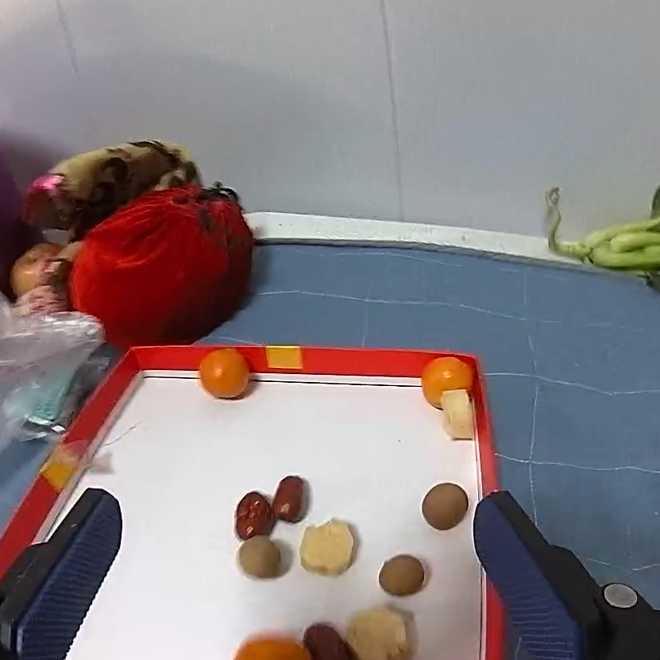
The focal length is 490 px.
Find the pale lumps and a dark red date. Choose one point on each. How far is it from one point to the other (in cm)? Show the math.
Pale lumps: pixel (328, 546), depth ≈ 22.9 cm
Dark red date: pixel (328, 649), depth ≈ 18.5 cm
Offset in the image plane ≈ 3.3 cm
Depth offset = 22.9 - 18.5 = 4.4 cm
Total distance = √(offset in the image plane² + depth offset²) = √(3.3² + 4.4²) = 5.5 cm
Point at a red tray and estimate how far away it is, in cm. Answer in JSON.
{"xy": [489, 450], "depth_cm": 25.4}
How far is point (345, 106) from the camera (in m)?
0.447
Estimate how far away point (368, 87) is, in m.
0.427
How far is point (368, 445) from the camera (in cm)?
29.8
